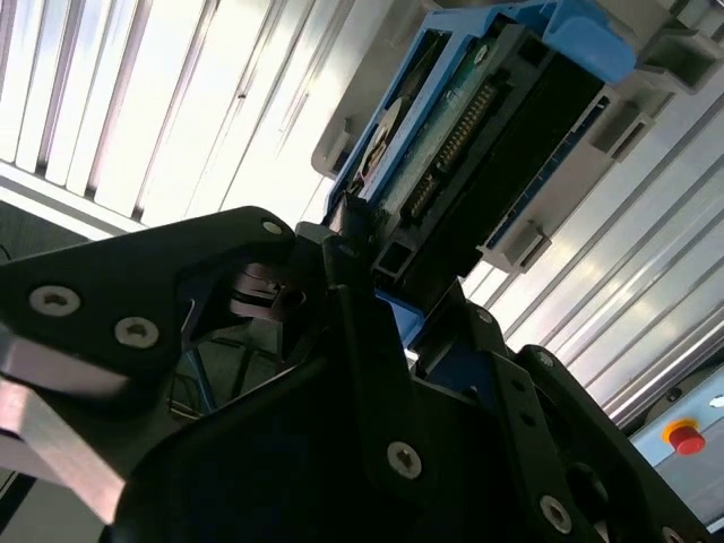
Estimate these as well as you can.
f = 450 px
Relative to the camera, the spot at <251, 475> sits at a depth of 6.3 cm.
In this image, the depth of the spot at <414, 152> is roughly 14.3 cm.
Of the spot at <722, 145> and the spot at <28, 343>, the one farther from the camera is the spot at <722, 145>.
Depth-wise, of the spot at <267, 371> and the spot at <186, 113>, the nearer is the spot at <186, 113>.
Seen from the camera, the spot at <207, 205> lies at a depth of 37.8 cm.
